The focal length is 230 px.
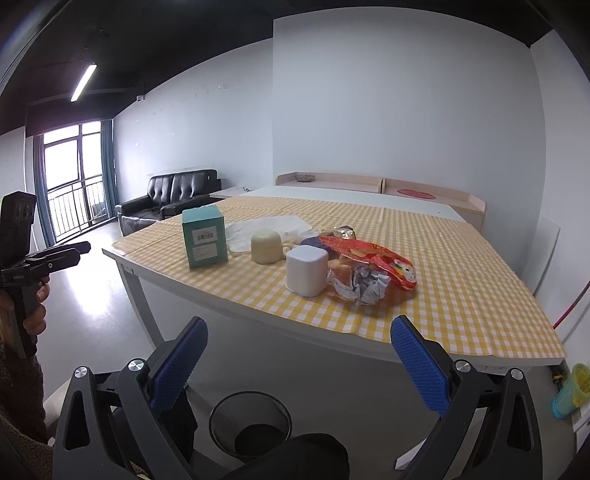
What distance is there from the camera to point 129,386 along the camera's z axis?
56 mm

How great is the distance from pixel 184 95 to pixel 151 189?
1.573m

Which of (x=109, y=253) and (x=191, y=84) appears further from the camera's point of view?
(x=191, y=84)

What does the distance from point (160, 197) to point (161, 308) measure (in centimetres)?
222.0

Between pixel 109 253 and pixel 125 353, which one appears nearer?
pixel 109 253

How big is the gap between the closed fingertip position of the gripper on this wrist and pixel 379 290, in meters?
0.182

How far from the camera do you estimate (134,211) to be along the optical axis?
9.114 ft

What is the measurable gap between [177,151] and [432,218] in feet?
11.236

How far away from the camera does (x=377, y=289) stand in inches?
10.96

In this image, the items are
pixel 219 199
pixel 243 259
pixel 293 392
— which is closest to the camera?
pixel 243 259

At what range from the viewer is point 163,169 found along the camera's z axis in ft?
10.179

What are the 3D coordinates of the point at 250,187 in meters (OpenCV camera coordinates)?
(-0.544, -0.786, 2.545)

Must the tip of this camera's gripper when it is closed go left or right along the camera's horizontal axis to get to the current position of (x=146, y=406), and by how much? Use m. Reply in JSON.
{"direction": "left", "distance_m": 0.050}

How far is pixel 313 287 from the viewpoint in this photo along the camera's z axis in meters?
0.329

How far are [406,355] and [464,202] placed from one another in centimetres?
176.5

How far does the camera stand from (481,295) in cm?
30.7

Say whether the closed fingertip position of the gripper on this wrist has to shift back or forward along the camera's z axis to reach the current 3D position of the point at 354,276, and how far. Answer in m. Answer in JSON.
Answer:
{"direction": "forward", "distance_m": 0.166}

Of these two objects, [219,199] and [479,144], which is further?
[219,199]

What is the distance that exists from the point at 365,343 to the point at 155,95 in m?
4.545

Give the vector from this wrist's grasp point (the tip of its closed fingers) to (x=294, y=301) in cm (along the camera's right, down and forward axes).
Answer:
(-0.5, 2.9, 19.0)

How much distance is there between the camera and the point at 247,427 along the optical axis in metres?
0.698

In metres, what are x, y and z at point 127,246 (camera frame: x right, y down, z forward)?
(-0.493, -0.025, 0.531)

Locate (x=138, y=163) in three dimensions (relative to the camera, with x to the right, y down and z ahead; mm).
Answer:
(-3048, -1759, 3374)

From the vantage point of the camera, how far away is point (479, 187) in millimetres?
1340

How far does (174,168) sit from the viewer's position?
2991mm

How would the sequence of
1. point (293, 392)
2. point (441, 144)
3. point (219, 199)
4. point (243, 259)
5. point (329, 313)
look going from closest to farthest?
point (329, 313), point (243, 259), point (293, 392), point (441, 144), point (219, 199)

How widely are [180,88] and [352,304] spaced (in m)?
3.810
